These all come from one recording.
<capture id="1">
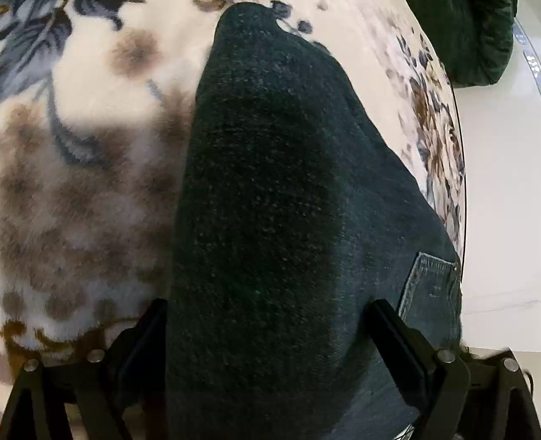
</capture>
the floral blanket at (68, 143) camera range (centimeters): 7.3
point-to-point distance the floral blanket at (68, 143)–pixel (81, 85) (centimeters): 2.5
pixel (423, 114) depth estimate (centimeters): 30.7
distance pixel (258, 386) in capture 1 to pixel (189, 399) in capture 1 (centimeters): 2.4
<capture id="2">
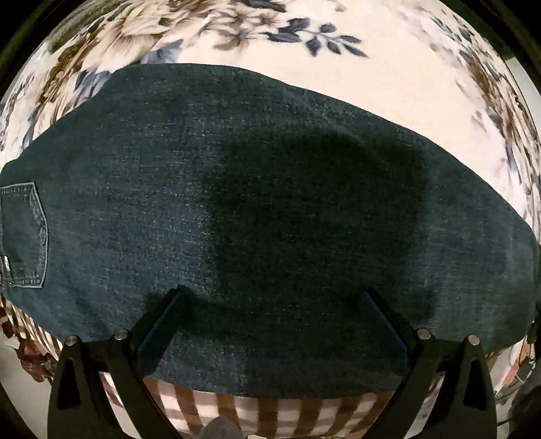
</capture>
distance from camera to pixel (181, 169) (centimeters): 10.5
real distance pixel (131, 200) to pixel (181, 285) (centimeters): 6.0
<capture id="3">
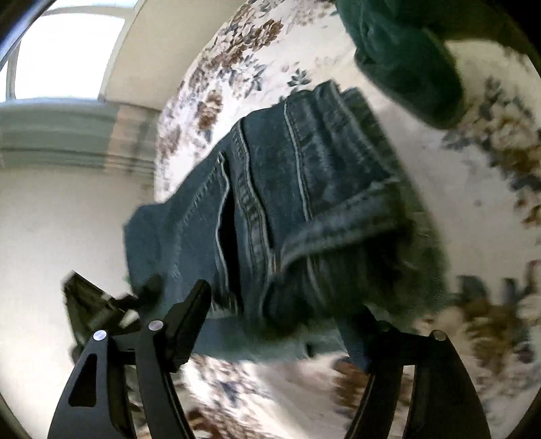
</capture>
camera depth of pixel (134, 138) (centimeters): 125.7
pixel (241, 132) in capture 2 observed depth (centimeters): 10.5
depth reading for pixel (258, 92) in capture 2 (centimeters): 10.4
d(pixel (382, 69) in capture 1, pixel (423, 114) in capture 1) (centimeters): 12.9
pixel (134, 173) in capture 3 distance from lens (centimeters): 160.9
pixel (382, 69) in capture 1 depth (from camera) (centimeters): 22.6
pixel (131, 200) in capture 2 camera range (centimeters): 10.5
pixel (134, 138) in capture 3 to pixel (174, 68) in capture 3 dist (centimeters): 64.3
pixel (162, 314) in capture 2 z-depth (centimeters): 8.5
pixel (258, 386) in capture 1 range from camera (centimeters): 7.1
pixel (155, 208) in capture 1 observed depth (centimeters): 9.7
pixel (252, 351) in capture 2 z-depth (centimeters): 10.9
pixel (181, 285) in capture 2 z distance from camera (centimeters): 10.8
